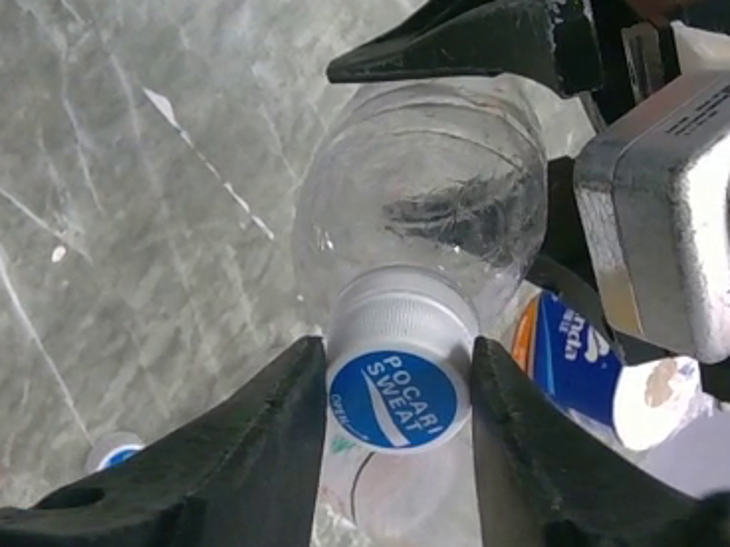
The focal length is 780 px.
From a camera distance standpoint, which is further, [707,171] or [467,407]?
[467,407]

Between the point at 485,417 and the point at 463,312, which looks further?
the point at 463,312

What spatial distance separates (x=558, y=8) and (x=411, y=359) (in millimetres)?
82

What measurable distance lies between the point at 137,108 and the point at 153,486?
33.4 centimetres

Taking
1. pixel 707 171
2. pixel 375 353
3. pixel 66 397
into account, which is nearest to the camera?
pixel 707 171

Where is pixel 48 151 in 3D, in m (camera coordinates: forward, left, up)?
(0.369, 0.145, 0.056)

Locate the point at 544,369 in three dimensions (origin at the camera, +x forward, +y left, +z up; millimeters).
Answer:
(573, -134, -71)

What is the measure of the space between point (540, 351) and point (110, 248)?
32.1 centimetres

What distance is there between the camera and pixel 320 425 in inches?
5.43

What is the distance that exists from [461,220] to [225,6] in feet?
0.881

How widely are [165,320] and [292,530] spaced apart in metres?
0.327

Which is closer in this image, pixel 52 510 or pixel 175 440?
pixel 52 510

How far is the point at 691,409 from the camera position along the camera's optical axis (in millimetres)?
571

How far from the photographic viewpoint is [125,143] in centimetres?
38.8

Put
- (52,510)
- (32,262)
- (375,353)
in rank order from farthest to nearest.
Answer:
1. (32,262)
2. (375,353)
3. (52,510)

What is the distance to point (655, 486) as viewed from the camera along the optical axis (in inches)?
3.03

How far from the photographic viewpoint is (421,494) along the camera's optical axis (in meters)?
0.347

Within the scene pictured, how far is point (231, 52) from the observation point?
406mm

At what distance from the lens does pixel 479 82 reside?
8.35 inches

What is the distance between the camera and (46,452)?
40.7 cm

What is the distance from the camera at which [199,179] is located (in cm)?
41.5

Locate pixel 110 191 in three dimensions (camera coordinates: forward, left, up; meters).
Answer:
(0.390, 0.124, 0.040)
